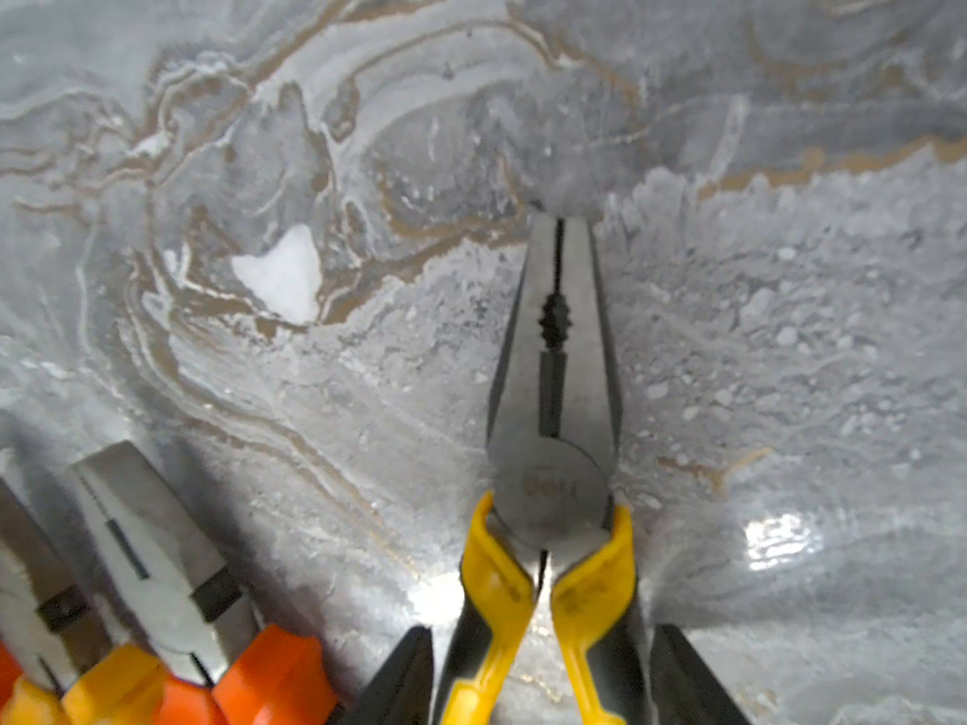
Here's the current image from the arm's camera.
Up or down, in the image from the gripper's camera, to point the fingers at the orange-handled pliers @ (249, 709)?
Down.
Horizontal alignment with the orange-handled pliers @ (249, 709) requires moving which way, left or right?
Left.
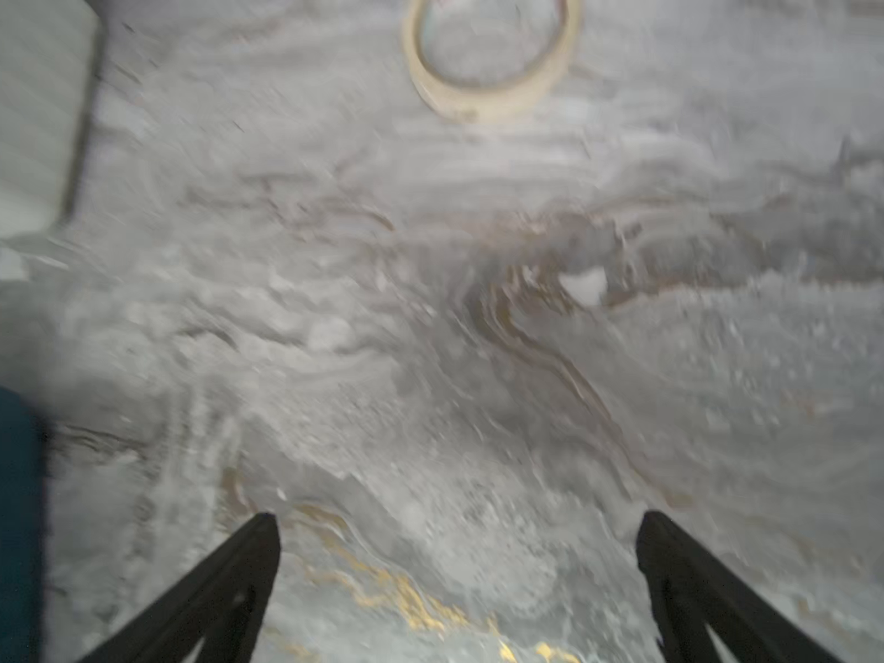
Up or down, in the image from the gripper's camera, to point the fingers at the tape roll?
Up.
